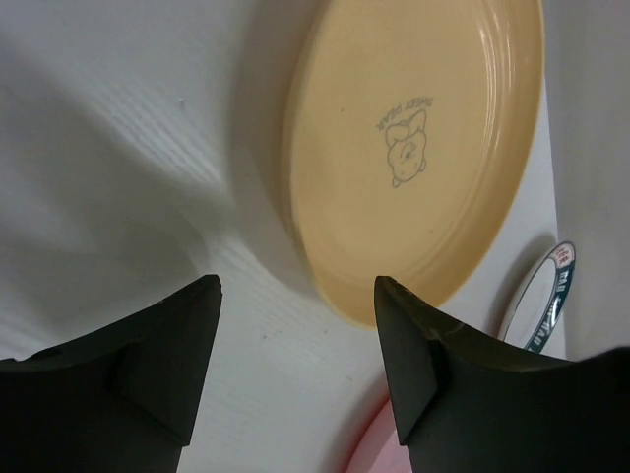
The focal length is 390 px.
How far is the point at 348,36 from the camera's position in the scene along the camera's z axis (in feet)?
0.532

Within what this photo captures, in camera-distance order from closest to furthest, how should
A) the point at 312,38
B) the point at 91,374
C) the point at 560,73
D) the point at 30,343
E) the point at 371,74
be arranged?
1. the point at 91,374
2. the point at 30,343
3. the point at 312,38
4. the point at 371,74
5. the point at 560,73

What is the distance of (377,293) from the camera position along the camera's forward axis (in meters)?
0.148

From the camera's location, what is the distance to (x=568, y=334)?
0.625 m

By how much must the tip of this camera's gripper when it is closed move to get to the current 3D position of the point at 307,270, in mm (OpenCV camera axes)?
(1, -3, 28)

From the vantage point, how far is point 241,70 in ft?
0.457

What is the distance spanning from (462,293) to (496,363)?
26.7cm

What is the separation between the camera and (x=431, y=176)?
230 millimetres

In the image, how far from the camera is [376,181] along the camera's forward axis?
7.92 inches

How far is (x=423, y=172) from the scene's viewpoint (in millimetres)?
224

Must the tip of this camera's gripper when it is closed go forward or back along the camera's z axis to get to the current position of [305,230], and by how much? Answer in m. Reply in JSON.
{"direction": "forward", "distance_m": 0.029}

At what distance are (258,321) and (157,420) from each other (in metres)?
0.095

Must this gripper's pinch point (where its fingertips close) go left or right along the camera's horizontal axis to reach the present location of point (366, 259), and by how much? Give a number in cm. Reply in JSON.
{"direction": "right", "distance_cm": 3.3}

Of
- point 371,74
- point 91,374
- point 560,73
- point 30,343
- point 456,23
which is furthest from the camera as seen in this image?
point 560,73

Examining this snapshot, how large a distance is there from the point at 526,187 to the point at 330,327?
0.228 m

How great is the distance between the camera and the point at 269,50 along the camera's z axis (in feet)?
0.470

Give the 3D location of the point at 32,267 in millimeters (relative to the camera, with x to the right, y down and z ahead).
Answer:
(-87, 8, 117)

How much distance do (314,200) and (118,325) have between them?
105mm

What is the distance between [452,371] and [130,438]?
6.5 centimetres

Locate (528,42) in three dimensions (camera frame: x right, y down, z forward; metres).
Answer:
(0.126, -0.119, 0.227)

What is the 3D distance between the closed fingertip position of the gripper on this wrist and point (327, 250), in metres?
0.046

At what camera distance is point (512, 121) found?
0.825 feet

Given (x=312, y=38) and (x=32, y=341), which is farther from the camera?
(x=312, y=38)

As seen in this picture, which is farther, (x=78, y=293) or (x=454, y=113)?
(x=454, y=113)

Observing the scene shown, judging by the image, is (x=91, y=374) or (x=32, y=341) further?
(x=32, y=341)

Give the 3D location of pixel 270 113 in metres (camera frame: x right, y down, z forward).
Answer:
(-0.019, -0.051, 0.152)

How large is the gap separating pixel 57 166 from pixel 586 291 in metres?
0.620
